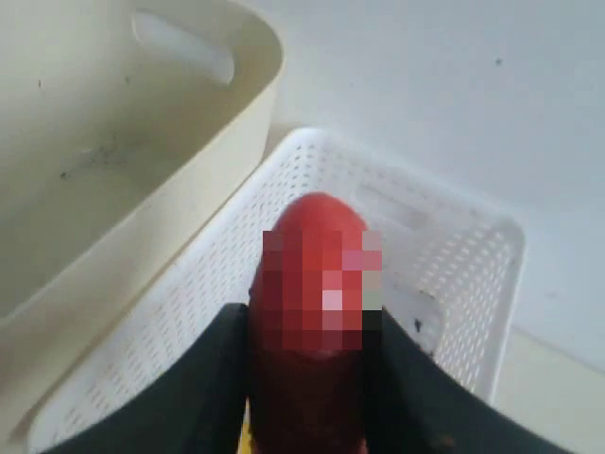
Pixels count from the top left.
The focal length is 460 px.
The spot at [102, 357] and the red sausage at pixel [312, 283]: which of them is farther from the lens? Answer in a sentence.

The farther one is the spot at [102, 357].

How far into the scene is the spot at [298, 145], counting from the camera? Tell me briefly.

About 28.1 cm from the camera.

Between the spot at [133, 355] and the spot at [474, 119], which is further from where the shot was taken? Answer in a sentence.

It's the spot at [474, 119].

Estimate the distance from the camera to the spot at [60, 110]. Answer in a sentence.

It's roughly 32.3 cm from the lens.

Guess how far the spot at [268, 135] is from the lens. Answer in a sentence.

That's 29.6 cm.

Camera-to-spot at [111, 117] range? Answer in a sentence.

Its depth is about 34.8 cm.

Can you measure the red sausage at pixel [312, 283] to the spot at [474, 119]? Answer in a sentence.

That's roughly 17.7 cm.

